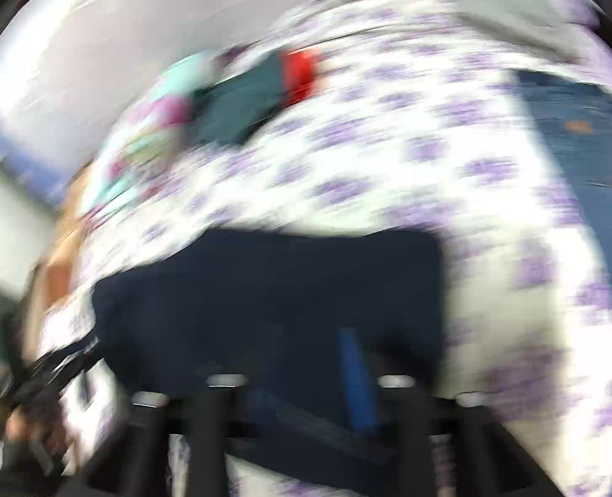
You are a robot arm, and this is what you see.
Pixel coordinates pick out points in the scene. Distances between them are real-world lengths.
dist the point at (x=142, y=257) to the point at (x=362, y=287)? Use a full sentence.
From the point at (x=142, y=257) to the point at (x=362, y=287) it is 35.5 cm.
dist the point at (x=401, y=203) to the point at (x=299, y=203)? Use a full sentence.
From the point at (x=401, y=203) to the point at (x=299, y=203) it is 10.4 cm.
dist the point at (x=267, y=201) to the point at (x=345, y=168)? Use a full sentence.
From the point at (x=267, y=201) to the point at (x=345, y=168) it is 9.4 cm.
Quick one: the point at (x=362, y=287) nearer the lens than the point at (x=267, y=201)? (Y/N)
Y.
Work out whether the point at (x=401, y=203) or the point at (x=462, y=297) is the more distant one. Use a full sentence.
Measured from the camera, the farther of the point at (x=401, y=203) and the point at (x=462, y=297) is the point at (x=401, y=203).
